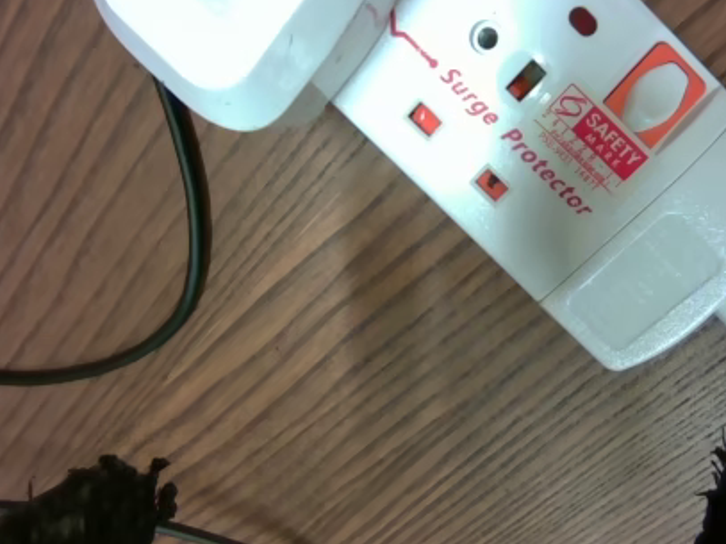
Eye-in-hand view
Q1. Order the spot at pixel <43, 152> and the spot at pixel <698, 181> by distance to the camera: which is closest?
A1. The spot at pixel <698, 181>

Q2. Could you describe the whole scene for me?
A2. The view looks down at a wood-grain surface with a white power strip running across the upper right, with white plug-like blocks at both ends of the visible section. A dark cable curves down the left side, and ragged dark shapes show in the bottom corners.

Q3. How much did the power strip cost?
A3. Can't tell from the photo.

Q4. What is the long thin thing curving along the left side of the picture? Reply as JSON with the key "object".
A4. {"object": "black cable"}

